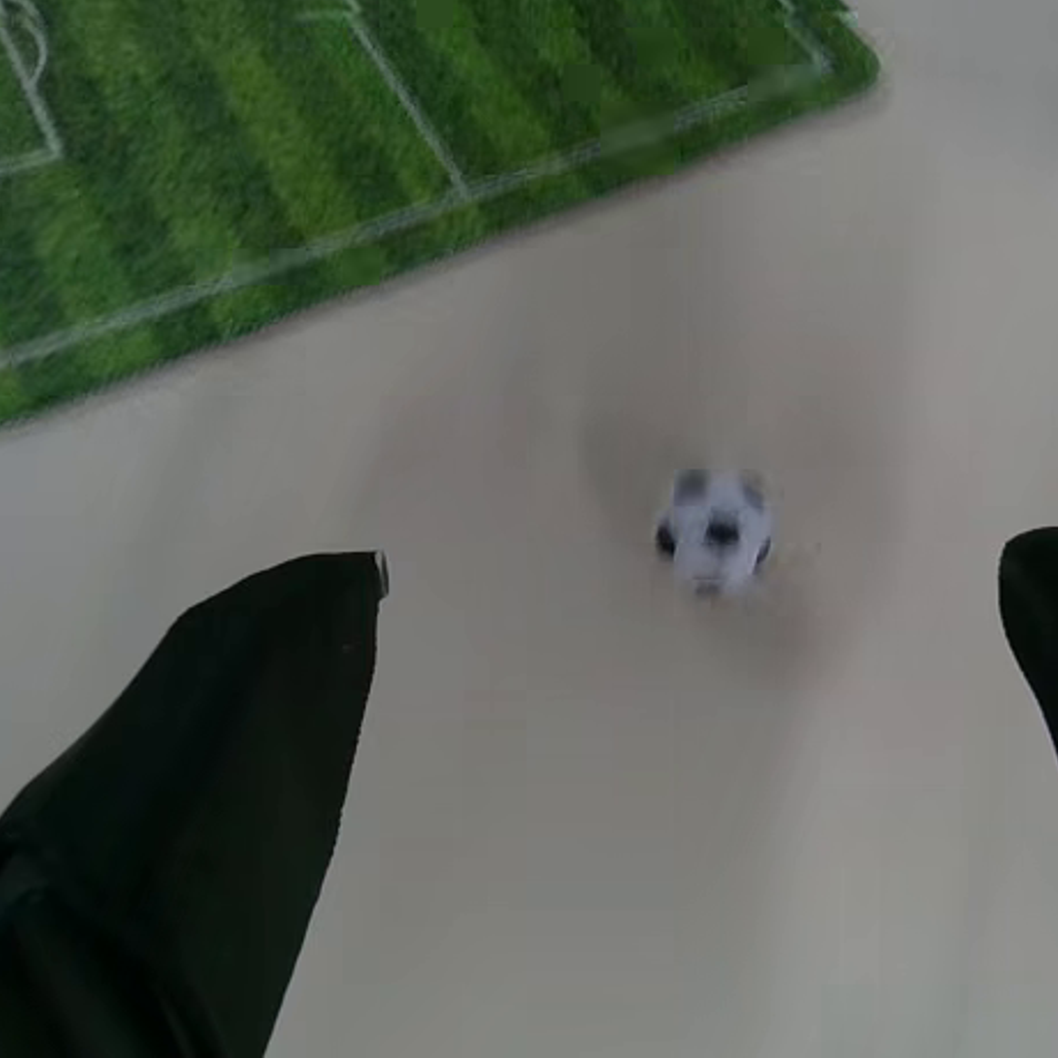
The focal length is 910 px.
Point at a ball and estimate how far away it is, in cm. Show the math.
Position in the image: (711, 534)
Opposite edges: (714, 472), (714, 594)
Size in the image = 594 - 472 = 122 px
Real size ~ 2.3 cm
Depth = focal length * real size / size in the image = 910 * 2.3 / 122 = 17.2 cm
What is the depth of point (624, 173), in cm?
21.7
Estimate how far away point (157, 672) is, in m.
0.069
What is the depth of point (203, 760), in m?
0.062
